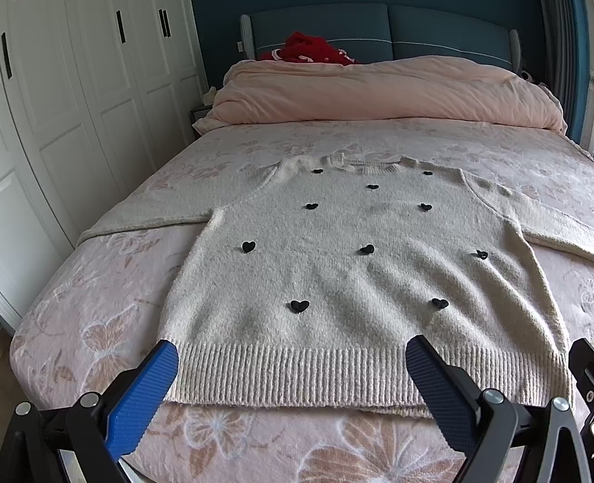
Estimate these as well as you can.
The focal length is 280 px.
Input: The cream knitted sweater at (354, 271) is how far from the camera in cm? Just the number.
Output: 33.7
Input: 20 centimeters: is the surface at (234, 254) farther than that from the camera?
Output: yes
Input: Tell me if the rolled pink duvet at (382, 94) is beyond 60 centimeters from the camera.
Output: yes
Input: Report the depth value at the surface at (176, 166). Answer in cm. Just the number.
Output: 72.6
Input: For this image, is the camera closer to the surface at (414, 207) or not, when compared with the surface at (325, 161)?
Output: yes
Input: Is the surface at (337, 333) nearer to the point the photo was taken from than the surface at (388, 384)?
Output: no
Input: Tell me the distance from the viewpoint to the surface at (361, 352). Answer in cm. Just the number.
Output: 24.9
